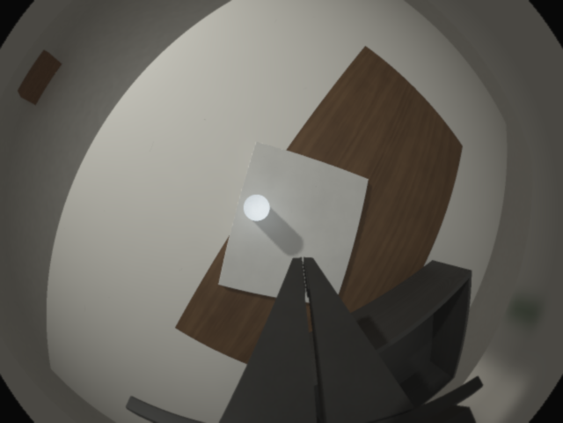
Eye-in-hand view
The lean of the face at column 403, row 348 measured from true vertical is 90 deg.
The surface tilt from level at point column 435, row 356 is 90 deg.
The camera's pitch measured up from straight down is 9 deg.
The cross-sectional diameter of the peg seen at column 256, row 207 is 22 mm.
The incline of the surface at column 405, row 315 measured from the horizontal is 90 deg.
